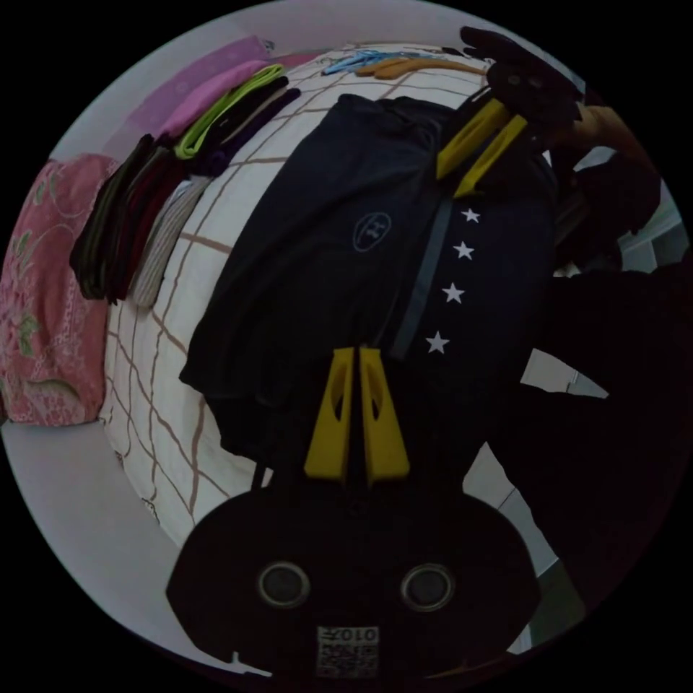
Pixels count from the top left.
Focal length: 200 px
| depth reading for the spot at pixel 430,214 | 7.7 inches. |
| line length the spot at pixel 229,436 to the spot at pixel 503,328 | 14.5 inches. |
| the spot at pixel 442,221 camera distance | 7.6 inches. |
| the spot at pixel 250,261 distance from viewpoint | 9.5 inches. |
